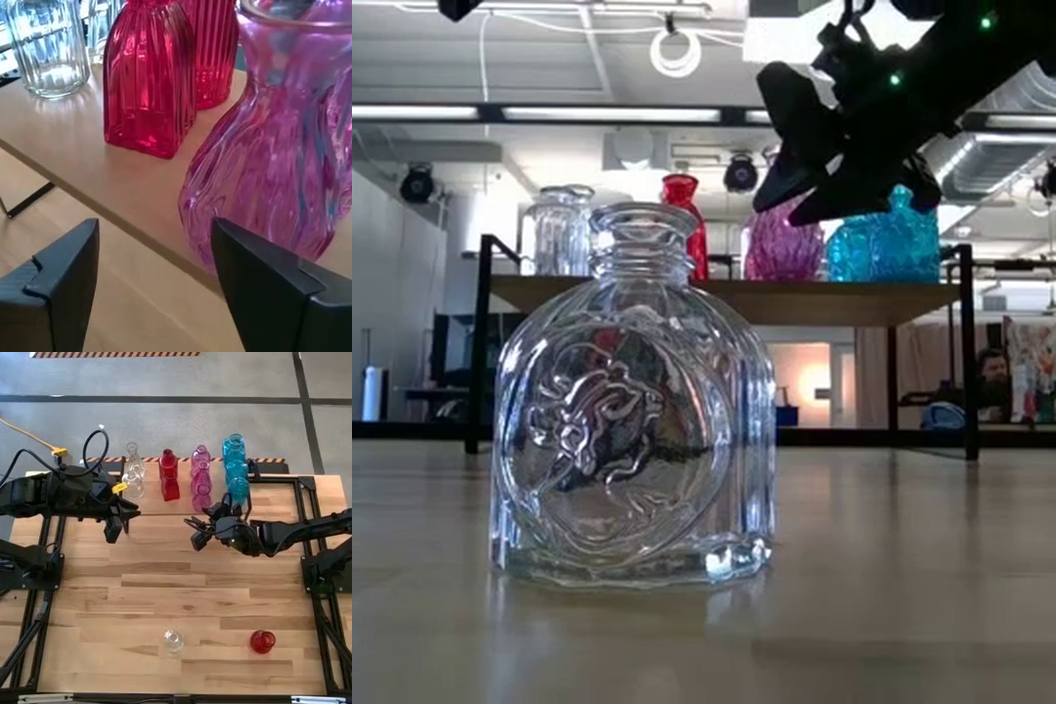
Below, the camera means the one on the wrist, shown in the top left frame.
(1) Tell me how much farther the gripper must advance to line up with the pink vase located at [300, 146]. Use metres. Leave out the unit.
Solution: 0.010
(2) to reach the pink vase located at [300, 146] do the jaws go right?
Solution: yes
